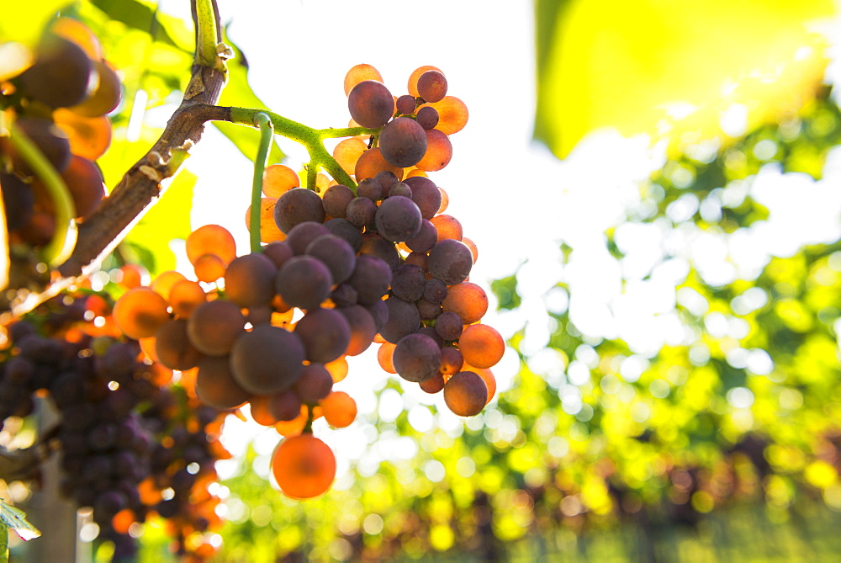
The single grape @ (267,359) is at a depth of 5.5 inches.
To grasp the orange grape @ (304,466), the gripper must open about 0.5 inches.
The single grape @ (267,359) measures 0.6 inches across.
